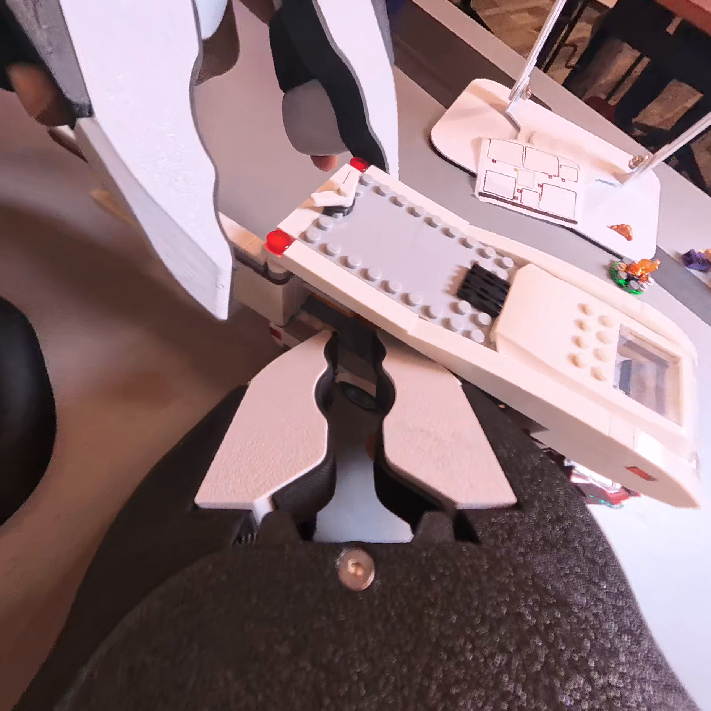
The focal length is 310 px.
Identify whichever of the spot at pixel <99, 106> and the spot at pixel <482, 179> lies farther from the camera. the spot at pixel <482, 179>
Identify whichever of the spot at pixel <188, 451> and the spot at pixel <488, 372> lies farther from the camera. the spot at pixel <488, 372>
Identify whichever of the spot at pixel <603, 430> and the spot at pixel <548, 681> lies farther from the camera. the spot at pixel <603, 430>
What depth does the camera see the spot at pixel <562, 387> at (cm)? ~9.4 cm
